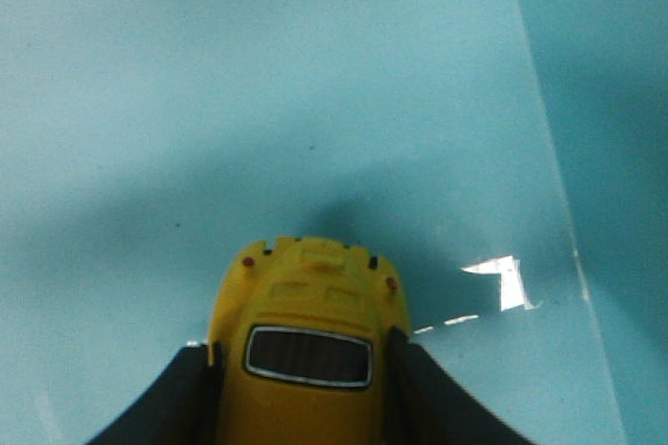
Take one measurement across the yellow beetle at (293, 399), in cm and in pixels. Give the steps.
Actual span ≈ 3.2 cm
Opposite edges: (222, 395), (382, 406)
Apparent span = √((382 − 222)² + (406 − 395)²) = 160 px
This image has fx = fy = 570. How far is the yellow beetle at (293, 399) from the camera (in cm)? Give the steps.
Distance from the camera = focal length × actual span / apparent span = 570 × 3.2 / 160 = 11.4 cm
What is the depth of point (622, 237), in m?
0.144
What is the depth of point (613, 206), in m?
0.144
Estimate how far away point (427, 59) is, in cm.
16.1
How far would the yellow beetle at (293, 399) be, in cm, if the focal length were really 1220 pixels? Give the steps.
Distance from the camera = focal length × actual span / apparent span = 1220 × 3.2 / 160 = 24.4 cm
